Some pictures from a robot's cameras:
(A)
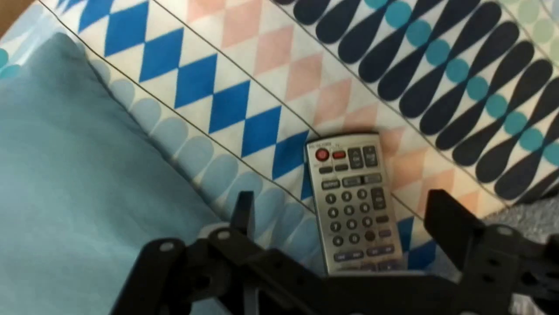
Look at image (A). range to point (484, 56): 21.5 centimeters.
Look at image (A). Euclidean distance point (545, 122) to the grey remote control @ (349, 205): 15.1 centimeters.
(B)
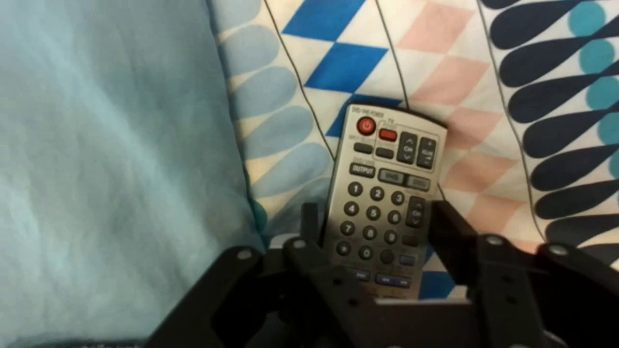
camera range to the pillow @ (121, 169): 11.3 centimeters.
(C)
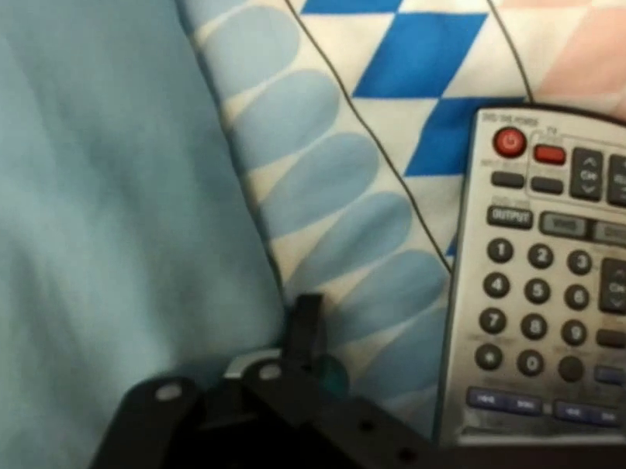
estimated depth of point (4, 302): 10.2 centimeters.
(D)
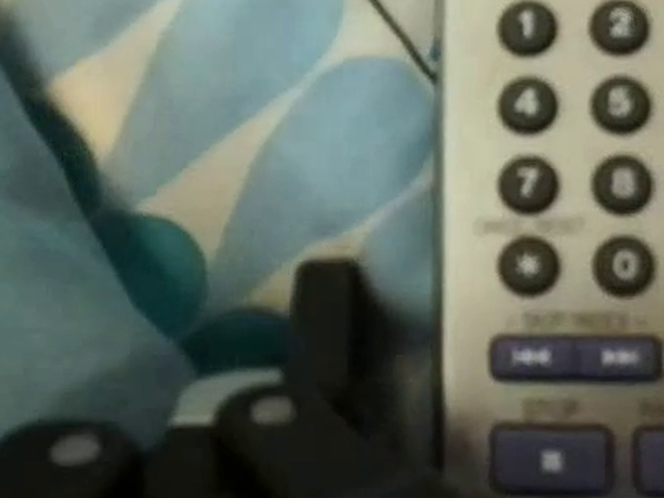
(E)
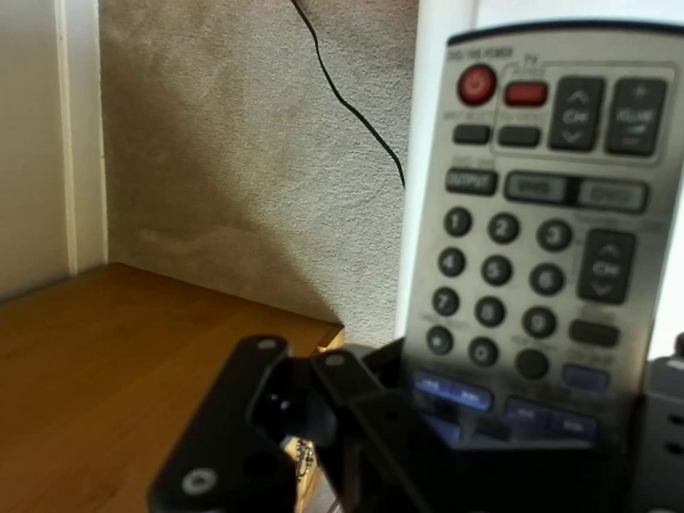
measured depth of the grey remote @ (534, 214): 10.1 centimeters.
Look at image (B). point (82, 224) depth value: 10.9 centimeters.
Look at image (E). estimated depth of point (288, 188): 97.8 centimeters.
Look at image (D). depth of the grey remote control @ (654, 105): 13.2 centimeters.
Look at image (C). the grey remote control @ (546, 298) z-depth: 13.5 centimeters.
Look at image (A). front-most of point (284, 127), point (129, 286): Point (129, 286).
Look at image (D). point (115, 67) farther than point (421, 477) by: 4.1 centimeters.
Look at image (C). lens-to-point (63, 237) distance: 10.7 centimeters.
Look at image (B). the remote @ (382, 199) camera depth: 15.6 centimeters.
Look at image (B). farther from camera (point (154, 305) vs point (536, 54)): Point (536, 54).
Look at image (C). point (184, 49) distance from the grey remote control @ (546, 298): 10.5 centimeters.
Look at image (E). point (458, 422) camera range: 9.6 centimeters.
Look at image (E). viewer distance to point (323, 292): 100.8 centimeters.
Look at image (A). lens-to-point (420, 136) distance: 21.8 centimeters.
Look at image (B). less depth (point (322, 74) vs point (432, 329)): Point (432, 329).
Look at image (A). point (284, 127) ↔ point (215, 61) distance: 5.9 centimeters.
